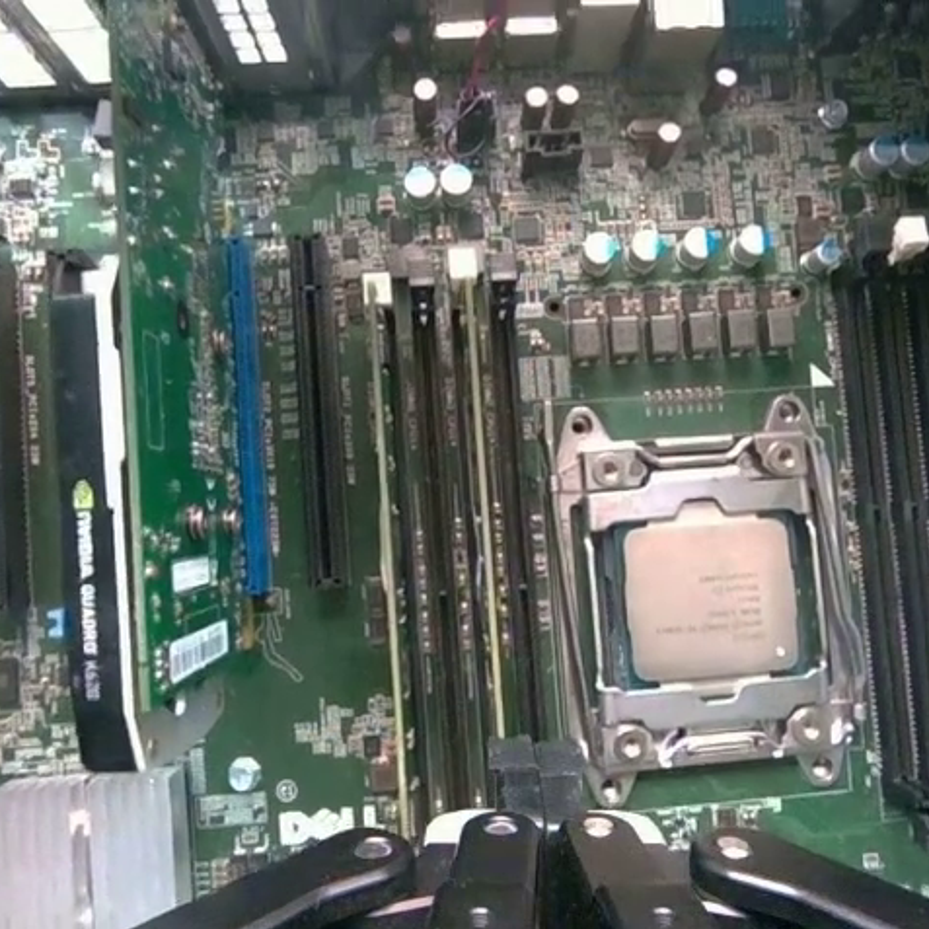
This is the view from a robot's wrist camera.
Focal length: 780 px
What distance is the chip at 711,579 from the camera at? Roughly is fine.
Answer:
~20 centimeters
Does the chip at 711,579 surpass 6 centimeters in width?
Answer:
no
